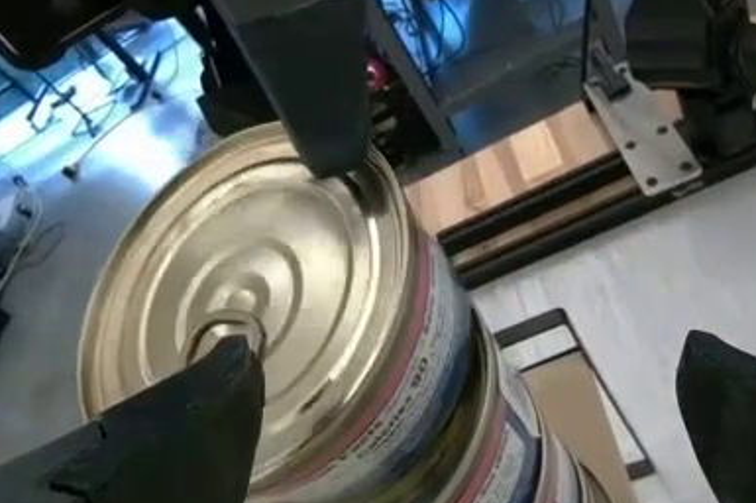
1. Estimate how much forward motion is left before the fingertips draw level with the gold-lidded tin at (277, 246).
0.034 m.
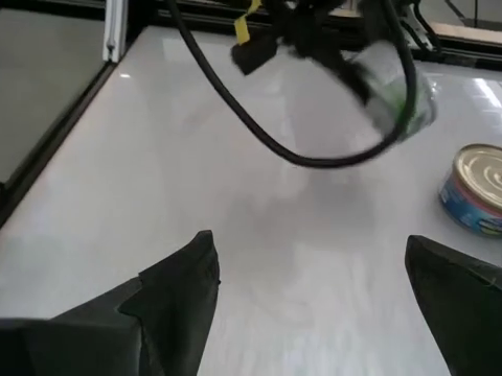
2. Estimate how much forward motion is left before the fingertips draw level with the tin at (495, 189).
0.181 m.
